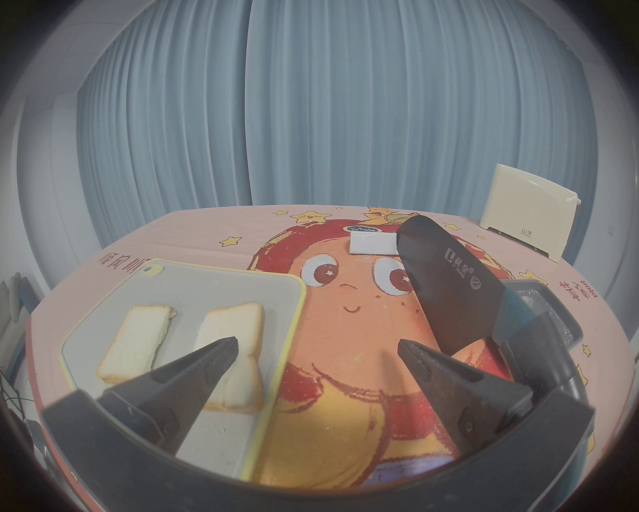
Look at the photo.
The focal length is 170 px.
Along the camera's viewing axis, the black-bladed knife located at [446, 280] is 10.7 cm out.
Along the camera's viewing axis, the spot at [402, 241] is 18.9 cm out.
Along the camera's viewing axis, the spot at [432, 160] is 73.0 cm out.
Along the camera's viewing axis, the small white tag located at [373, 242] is 20.9 cm out.
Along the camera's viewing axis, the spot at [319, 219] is 34.1 cm out.
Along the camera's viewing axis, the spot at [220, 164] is 86.2 cm out.
